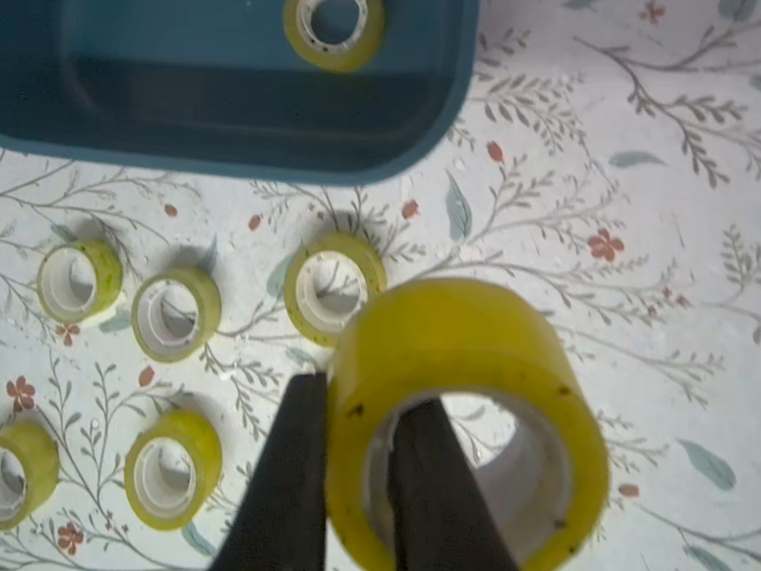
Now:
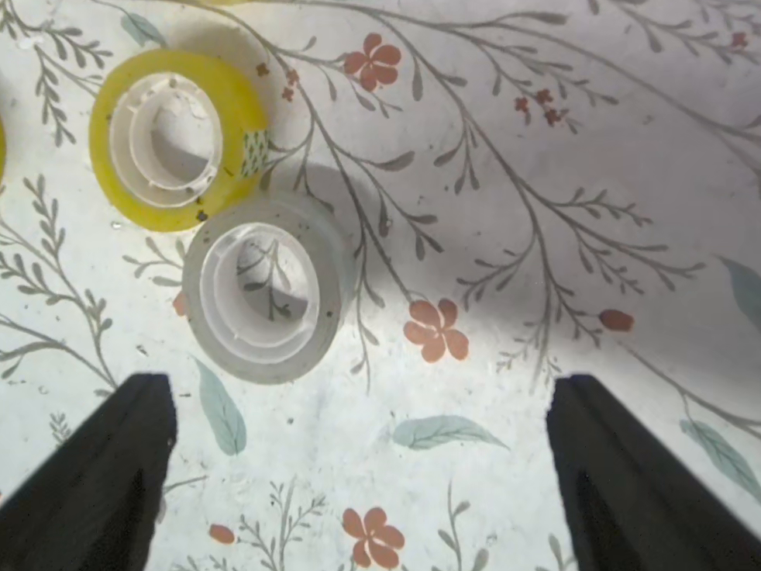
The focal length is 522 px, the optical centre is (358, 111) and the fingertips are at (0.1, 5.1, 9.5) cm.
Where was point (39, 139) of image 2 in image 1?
[242, 438]
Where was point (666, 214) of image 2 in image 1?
[639, 419]
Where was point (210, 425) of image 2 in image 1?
out of view
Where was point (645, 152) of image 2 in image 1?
[616, 384]
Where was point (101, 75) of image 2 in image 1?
[278, 389]
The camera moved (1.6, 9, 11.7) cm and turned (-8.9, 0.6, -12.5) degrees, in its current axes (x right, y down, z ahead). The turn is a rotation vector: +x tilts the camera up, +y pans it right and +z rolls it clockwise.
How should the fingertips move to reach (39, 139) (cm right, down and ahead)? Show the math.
Same point in image 1: (242, 438)
Lens distortion: small, but non-square pixels can throw off triangulation
Depth by eye ≈ 17.5 cm
Right of the camera = (x - centre x) · depth / focal length = (39 - 358) · 17.5 / 522 = -10.7 cm
Down from the camera = (y - centre y) · depth / focal length = (139 - 111) · 17.5 / 522 = 0.9 cm
Offset = (right, down, depth) - fingertips = (-10.7, 0.9, 17.5) - (0.1, 5.1, 9.5) = (-10.8, -4.2, 8.0) cm
Between the fingers? no
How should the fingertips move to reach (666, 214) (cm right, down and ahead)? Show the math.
Same point in image 1: (639, 419)
Lens distortion: small, but non-square pixels can throw off triangulation
Depth by eye ≈ 13.8 cm
Right of the camera ≈ 8.2 cm
Down from the camera ≈ 2.5 cm
Offset = (right, down, depth) - fingertips = (8.2, 2.5, 13.8) - (0.1, 5.1, 9.5) = (8.1, -2.6, 4.3) cm
Between the fingers? no
